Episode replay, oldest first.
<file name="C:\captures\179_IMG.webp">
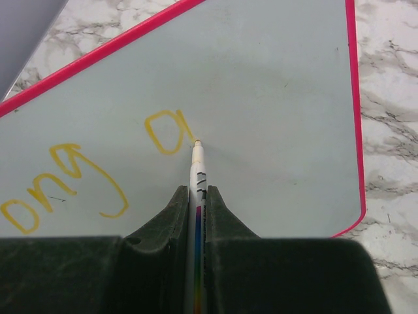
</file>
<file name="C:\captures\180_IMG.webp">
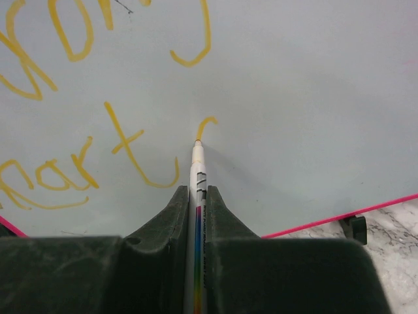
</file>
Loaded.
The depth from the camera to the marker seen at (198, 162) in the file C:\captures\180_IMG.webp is sixteen centimetres.
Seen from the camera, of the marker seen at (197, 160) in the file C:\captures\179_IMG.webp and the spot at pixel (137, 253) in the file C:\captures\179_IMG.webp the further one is the marker seen at (197, 160) in the file C:\captures\179_IMG.webp.
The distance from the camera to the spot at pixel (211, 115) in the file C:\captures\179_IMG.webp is seventeen centimetres.
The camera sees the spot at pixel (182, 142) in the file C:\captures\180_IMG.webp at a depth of eighteen centimetres.
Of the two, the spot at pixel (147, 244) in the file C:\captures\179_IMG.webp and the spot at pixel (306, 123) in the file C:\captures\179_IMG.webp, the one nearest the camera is the spot at pixel (147, 244) in the file C:\captures\179_IMG.webp.
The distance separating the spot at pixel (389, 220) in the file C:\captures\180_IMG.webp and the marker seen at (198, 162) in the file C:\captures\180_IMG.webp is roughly twenty-two centimetres.
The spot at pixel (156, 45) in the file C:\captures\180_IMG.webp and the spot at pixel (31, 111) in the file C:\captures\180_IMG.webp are nine centimetres apart.
